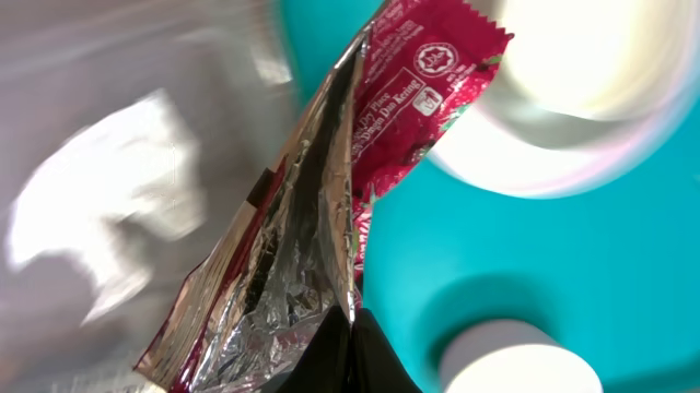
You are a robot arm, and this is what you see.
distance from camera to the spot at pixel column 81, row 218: 239 millimetres
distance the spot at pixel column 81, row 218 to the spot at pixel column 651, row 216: 416 millimetres
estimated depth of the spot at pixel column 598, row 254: 280 millimetres
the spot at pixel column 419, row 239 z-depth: 270 millimetres
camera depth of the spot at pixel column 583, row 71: 230 millimetres
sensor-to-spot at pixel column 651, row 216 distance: 271 millimetres
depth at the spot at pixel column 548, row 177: 243 millimetres
